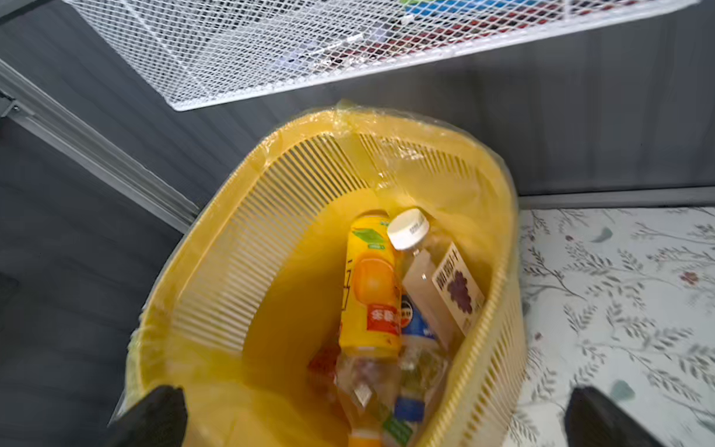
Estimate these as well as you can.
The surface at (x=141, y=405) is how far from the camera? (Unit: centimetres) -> Maybe 9.0 cm.
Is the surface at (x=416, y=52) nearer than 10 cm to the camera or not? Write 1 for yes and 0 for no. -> 0
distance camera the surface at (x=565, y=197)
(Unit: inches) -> Somewhere near 20.5 in.
